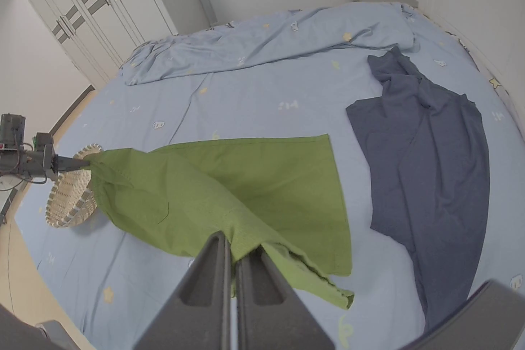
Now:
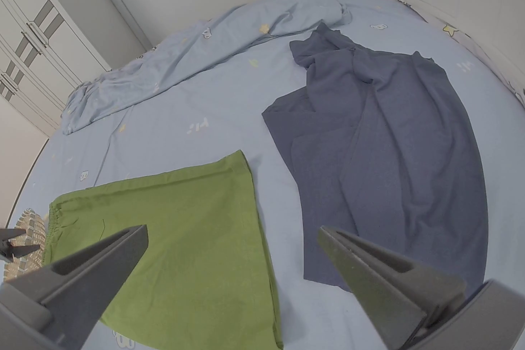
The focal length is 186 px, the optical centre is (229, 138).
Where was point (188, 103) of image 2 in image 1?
[276, 84]
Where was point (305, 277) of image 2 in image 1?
[371, 227]
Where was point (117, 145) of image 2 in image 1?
[199, 104]
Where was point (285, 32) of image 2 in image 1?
[363, 45]
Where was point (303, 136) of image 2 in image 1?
[376, 133]
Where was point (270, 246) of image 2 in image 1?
[347, 203]
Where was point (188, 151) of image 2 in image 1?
[280, 123]
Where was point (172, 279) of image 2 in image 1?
[269, 218]
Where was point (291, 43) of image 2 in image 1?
[369, 57]
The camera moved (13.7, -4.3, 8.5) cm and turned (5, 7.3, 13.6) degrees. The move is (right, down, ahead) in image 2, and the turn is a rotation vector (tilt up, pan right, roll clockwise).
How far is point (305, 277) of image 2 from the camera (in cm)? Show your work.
Same point in image 1: (371, 227)
Lens distortion: too large to triangulate
Depth by eye ≈ 16.6 cm
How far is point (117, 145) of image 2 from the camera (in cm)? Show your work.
Same point in image 1: (199, 104)
Lens distortion: too large to triangulate
Depth by eye ≈ 48.9 cm
